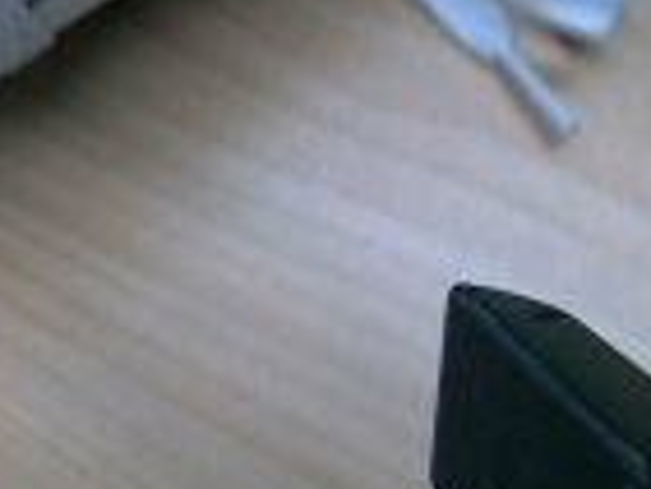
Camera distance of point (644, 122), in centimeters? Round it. Estimated at 20 cm.
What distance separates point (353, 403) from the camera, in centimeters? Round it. Close to 17 cm.
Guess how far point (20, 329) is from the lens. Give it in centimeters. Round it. The depth is 17 cm.
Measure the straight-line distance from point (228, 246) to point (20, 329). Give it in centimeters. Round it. Roughly 4 cm.
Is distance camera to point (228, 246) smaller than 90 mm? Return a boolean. false
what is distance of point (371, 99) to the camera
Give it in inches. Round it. Roughly 8 in.
